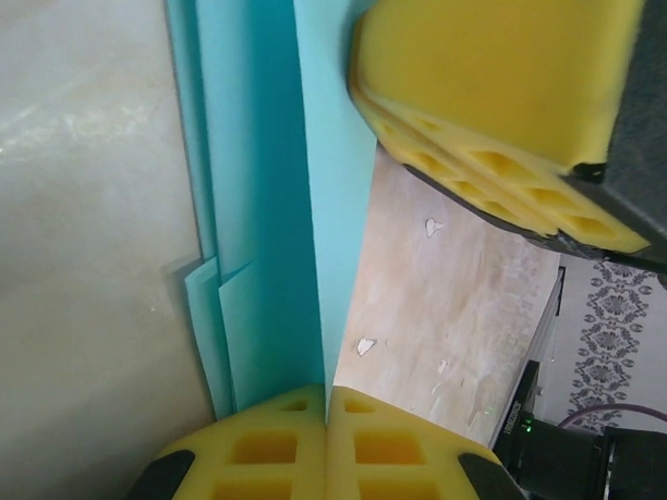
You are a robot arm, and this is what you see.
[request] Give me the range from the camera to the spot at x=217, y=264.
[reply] about 6.9 centimeters
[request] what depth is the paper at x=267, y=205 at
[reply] about 7.2 centimeters
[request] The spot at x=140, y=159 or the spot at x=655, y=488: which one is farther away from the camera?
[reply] the spot at x=655, y=488
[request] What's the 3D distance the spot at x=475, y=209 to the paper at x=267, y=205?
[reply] about 6.2 centimeters
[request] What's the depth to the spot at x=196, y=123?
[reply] about 6.2 centimeters
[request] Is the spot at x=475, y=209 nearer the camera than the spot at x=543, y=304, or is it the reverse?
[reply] the spot at x=475, y=209
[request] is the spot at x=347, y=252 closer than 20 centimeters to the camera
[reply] yes
